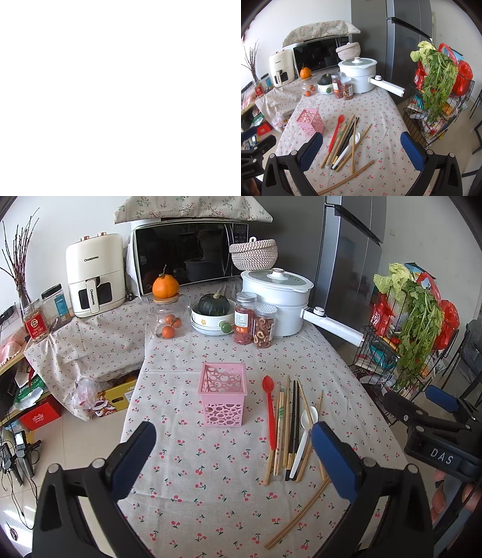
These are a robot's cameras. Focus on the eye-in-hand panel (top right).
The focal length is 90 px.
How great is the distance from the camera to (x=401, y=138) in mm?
102

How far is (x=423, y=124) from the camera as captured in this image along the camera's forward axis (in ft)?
1.372

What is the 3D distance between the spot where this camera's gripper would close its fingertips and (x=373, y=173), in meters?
0.194

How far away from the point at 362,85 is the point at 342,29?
480 mm

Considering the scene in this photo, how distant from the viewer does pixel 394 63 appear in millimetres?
595

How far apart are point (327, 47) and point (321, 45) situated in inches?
2.02

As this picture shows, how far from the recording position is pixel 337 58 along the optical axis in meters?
0.670

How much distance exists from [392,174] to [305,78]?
66.9cm

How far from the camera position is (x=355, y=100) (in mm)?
524

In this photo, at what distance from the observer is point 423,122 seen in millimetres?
414

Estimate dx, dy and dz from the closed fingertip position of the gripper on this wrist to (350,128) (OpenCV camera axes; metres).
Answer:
(-0.052, 0.057, 0.244)

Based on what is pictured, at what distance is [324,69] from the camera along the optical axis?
2.284ft

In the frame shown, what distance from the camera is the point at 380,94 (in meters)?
0.558

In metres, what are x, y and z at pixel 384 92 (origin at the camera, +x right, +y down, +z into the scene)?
(0.137, -0.083, 0.568)

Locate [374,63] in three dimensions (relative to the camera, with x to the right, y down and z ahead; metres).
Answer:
(0.072, -0.244, 0.485)

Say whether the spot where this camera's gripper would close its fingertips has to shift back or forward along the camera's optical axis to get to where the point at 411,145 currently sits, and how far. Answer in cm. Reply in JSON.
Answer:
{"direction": "back", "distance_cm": 5.1}

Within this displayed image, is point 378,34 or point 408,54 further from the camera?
point 408,54

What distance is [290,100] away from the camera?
2.041 feet

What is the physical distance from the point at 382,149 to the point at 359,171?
0.112 meters

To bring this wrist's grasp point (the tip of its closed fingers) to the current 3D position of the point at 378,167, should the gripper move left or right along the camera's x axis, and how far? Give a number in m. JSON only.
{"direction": "right", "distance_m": 0.048}

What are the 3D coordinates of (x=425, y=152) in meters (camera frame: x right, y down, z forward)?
(0.058, 0.042, 0.063)

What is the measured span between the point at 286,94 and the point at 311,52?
40.0 cm

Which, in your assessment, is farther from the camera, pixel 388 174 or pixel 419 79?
pixel 419 79

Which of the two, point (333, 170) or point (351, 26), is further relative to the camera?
point (351, 26)

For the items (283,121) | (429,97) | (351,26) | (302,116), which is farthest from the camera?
(283,121)

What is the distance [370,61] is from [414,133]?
0.529m

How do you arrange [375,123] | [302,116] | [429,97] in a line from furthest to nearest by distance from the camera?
[375,123] > [302,116] > [429,97]
